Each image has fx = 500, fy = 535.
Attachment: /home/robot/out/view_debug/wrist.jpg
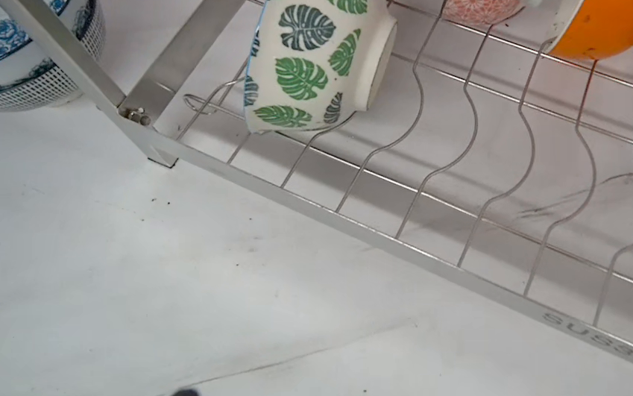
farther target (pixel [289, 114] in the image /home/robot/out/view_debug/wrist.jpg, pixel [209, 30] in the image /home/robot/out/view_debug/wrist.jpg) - Pixel [209, 30] in the image /home/robot/out/view_debug/wrist.jpg.
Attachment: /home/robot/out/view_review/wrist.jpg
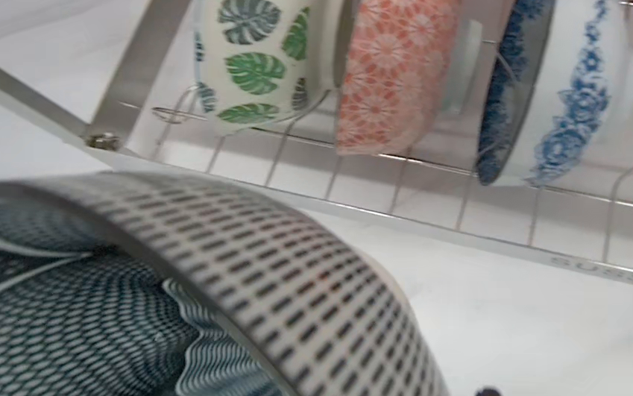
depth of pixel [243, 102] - 10.1 in.
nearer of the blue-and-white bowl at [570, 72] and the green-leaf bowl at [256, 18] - The blue-and-white bowl.
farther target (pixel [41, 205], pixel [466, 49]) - Pixel [466, 49].
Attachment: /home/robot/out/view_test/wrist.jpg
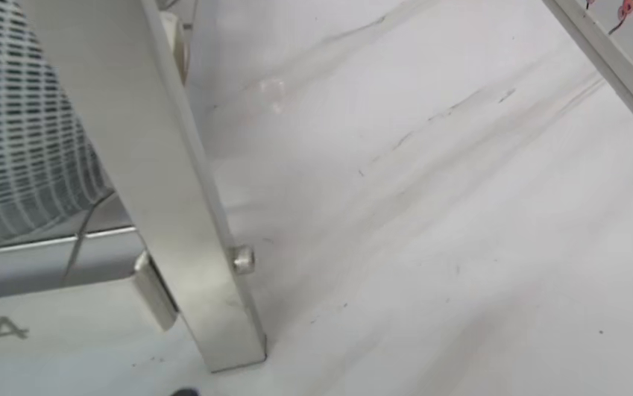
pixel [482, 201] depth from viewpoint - 9.5 in.
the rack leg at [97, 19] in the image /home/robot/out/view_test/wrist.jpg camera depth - 4.1 in.
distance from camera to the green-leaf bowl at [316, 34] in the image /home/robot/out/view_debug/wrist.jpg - 9.7 in.
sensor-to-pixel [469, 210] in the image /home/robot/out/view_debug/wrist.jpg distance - 12.6 in.
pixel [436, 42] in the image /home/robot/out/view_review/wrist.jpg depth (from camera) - 8.3 in.
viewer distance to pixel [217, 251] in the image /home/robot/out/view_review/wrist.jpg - 2.7 in.
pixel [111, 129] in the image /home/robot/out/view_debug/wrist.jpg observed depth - 16.1 in.
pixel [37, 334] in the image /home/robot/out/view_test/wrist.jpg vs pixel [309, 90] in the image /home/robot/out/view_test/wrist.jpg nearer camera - Pixel [37, 334] in the image /home/robot/out/view_test/wrist.jpg.
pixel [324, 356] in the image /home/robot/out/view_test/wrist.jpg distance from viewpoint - 8.2 in.
